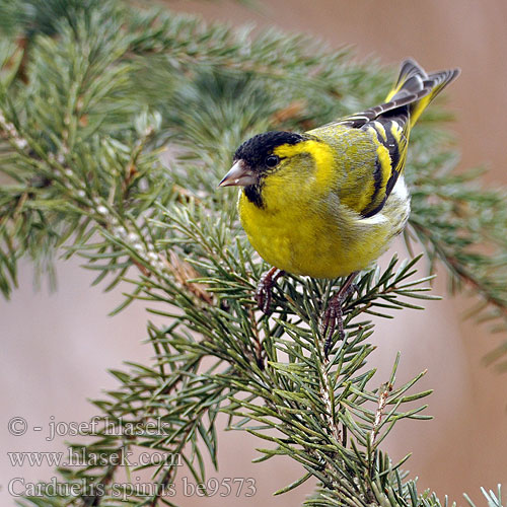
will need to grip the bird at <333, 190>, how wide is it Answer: 5.6 cm
